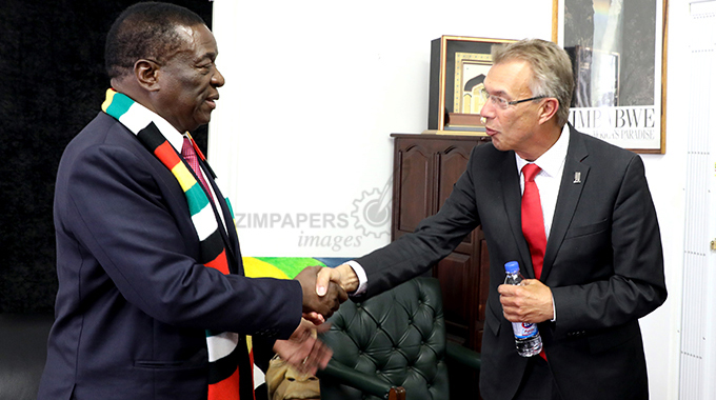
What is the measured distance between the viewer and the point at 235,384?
1604 mm

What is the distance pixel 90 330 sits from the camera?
1.42 meters

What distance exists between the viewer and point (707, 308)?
342 cm

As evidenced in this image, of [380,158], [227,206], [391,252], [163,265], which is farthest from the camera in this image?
[380,158]

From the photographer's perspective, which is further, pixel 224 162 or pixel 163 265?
pixel 224 162

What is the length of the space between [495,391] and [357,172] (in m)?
1.95

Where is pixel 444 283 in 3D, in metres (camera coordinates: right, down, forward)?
(0.50, 0.48, 3.56)

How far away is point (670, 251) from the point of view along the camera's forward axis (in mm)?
3533

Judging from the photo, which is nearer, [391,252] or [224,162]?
[391,252]

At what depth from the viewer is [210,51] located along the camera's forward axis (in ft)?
5.25

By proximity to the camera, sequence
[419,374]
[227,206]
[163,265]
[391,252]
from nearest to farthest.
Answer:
[163,265], [227,206], [391,252], [419,374]

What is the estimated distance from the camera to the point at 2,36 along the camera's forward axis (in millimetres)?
3018

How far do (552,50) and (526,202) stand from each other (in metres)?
0.52

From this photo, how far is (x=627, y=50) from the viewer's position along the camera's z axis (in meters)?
3.59

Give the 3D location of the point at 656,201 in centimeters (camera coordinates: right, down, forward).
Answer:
(173, 1, 360)

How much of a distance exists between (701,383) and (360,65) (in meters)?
2.66

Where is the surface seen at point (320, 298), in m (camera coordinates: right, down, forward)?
(-0.11, 0.30, 1.89)

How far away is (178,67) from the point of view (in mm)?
1556

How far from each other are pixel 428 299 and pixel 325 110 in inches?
50.7

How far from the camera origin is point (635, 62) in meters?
3.56

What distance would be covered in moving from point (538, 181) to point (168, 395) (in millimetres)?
1339

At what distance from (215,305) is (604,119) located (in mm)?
2954
